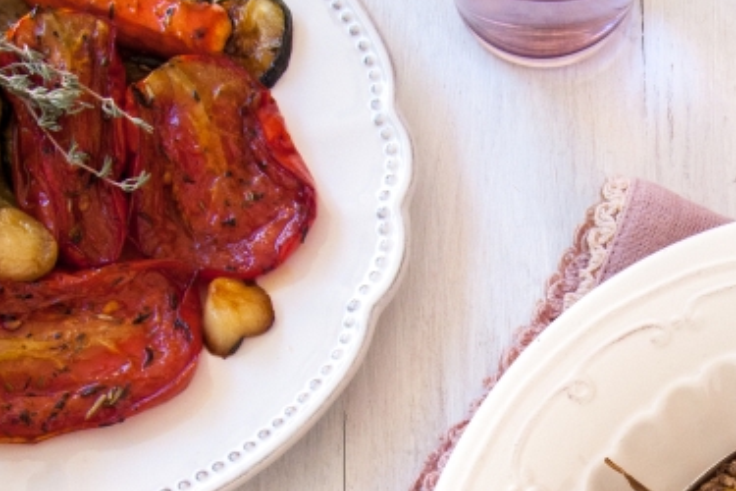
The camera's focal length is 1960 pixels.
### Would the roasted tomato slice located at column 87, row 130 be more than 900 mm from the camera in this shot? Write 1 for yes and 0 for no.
0

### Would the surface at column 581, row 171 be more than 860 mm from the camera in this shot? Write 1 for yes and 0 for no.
0

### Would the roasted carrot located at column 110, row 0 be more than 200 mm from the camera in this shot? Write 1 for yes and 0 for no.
1

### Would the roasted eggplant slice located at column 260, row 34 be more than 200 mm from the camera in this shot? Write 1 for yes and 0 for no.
1

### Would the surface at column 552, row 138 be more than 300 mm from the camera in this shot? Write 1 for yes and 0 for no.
1

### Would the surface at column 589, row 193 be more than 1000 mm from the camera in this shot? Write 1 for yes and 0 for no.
0

